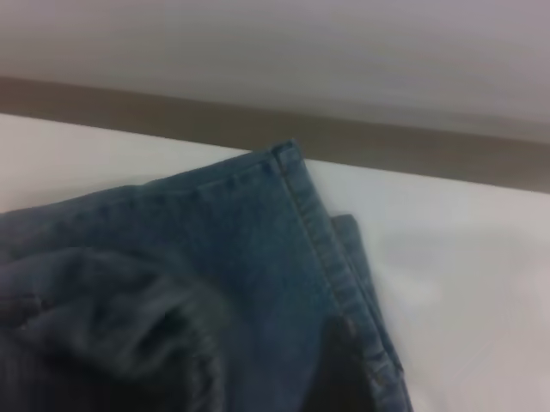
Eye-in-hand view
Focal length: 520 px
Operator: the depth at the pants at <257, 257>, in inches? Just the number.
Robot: 16.2
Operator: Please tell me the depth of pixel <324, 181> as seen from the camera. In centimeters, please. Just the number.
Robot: 41.9
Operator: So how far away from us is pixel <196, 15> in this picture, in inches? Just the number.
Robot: 15.7
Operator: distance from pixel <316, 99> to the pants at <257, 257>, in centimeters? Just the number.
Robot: 16.0
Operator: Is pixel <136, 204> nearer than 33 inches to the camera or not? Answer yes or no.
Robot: yes
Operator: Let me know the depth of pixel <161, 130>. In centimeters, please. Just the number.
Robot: 50.8
